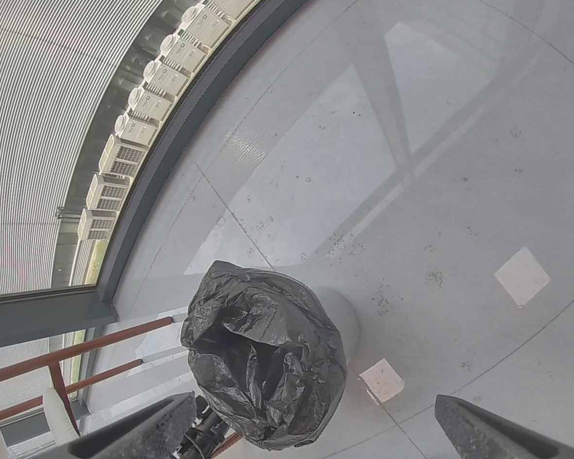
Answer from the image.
Of pixel [267, 333] and pixel [393, 233], which sits deeper in the scene?
Answer:
pixel [393, 233]
Of pixel [287, 394] and pixel [114, 403], which sits deeper in the scene?
Answer:
pixel [114, 403]
Of pixel [524, 394] and pixel [418, 74], which sits deeper in the scene?
Answer:
pixel [418, 74]
Camera distance of pixel [411, 182] (m)? Roughly is fine. Just the number.
Answer:
0.43
How far do you reckon pixel [393, 233] is from pixel [287, 394] (m)? Roughly is fine. Just the number.
Answer:
0.33
